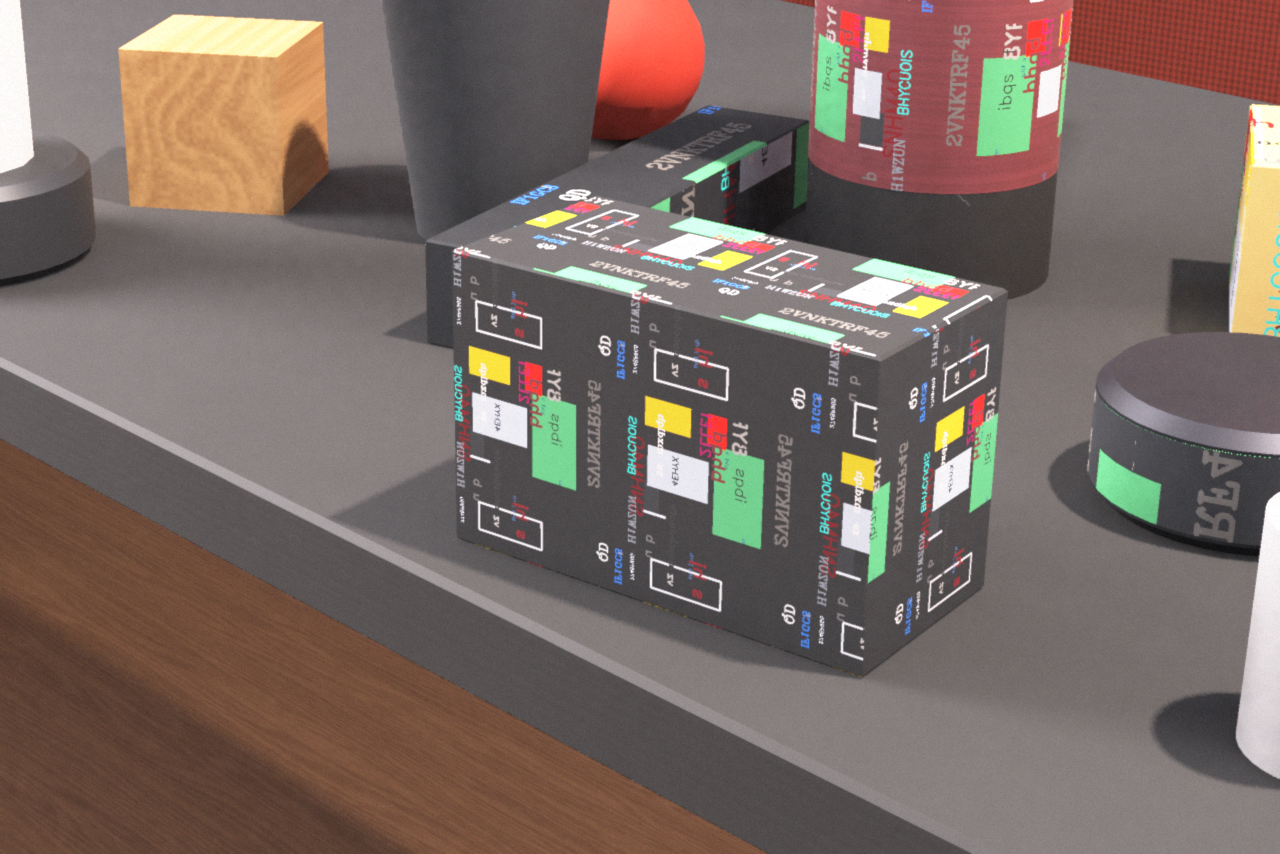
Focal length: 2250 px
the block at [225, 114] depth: 84.4 cm
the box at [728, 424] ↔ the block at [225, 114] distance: 38.1 cm
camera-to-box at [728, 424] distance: 52.8 cm
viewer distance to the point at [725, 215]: 80.9 cm
